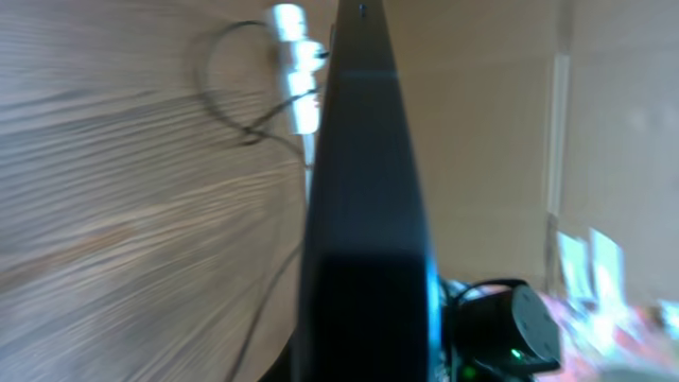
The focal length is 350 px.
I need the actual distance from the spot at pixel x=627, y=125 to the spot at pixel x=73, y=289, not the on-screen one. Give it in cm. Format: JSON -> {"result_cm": 101.1}
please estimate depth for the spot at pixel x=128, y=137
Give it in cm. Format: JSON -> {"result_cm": 34.8}
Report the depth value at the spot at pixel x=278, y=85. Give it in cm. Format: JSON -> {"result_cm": 56.1}
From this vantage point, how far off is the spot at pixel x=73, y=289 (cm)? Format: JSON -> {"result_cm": 30.8}
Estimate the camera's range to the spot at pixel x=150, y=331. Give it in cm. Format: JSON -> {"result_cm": 37.4}
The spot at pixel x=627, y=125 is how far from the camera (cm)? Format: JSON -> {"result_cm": 75.5}
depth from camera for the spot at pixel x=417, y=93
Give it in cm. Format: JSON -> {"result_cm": 91.2}
